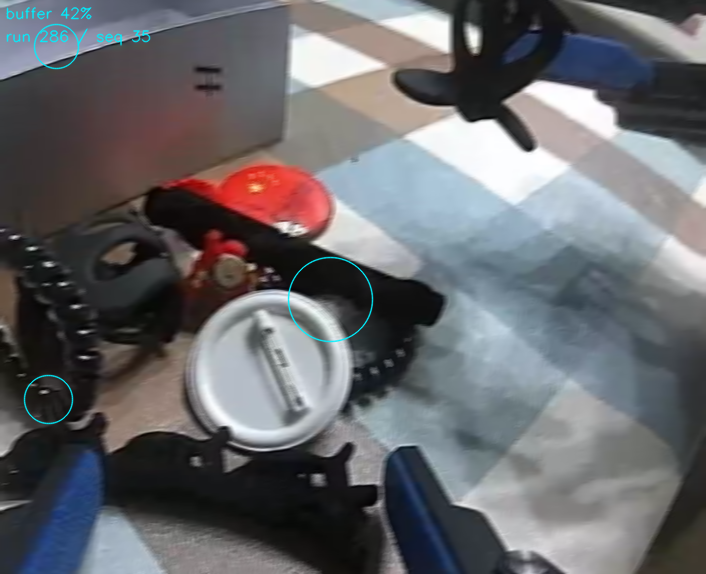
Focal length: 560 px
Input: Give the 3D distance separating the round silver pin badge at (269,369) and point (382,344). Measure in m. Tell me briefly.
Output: 0.040 m or so.
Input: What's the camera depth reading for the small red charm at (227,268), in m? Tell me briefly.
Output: Estimated at 0.146 m.
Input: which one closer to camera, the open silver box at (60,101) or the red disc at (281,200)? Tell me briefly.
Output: The open silver box is closest.
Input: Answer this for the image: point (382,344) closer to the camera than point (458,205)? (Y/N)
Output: Y
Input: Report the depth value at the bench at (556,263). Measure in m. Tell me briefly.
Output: 0.209 m from the camera.
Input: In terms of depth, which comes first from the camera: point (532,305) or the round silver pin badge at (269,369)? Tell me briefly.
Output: The round silver pin badge at (269,369).
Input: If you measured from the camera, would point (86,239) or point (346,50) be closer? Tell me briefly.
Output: Looks like point (86,239).
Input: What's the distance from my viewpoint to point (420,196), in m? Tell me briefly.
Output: Roughly 0.223 m from the viewpoint.
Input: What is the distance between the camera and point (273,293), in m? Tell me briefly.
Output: It's about 0.144 m away.
